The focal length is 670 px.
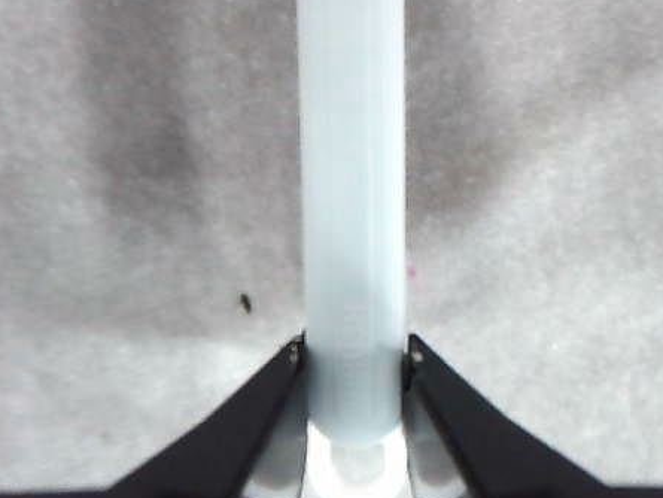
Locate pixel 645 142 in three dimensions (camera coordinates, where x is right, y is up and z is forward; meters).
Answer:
(0.082, 0.028, 0.173)

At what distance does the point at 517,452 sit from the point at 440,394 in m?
0.02

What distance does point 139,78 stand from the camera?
171 mm

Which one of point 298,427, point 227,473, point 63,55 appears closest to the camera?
point 227,473

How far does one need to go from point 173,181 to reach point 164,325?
0.04m

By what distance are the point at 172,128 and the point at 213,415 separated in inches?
3.68

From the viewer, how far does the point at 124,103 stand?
0.561ft

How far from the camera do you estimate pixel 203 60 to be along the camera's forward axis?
6.71 inches

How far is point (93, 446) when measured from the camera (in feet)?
0.58

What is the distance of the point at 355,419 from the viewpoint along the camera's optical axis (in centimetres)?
11.8

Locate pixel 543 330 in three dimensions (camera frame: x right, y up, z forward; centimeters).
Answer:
(5.6, -2.1, 17.7)

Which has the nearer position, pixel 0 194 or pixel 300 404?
pixel 300 404

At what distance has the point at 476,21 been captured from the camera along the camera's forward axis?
170 mm

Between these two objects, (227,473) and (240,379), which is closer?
(227,473)

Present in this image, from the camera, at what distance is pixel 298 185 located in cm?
17.2

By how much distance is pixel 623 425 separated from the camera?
0.18m

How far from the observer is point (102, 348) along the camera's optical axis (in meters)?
0.17

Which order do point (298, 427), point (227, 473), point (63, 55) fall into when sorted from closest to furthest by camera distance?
point (227, 473) < point (298, 427) < point (63, 55)

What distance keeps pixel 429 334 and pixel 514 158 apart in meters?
0.05

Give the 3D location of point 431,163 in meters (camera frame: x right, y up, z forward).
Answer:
(0.026, 0.022, 0.172)

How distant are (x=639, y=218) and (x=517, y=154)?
0.04 m

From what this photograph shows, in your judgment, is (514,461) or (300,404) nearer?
(514,461)

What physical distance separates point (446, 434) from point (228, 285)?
3.64 inches
